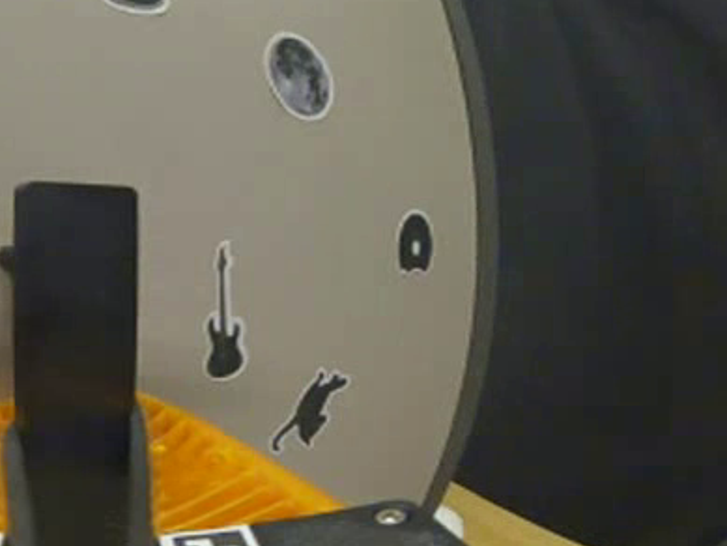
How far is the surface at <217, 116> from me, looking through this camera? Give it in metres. around 0.182 m
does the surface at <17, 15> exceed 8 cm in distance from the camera yep
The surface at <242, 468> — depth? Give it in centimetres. around 10.7 cm
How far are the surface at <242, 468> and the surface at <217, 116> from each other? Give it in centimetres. around 13.2 cm
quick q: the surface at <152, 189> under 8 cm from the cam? nope
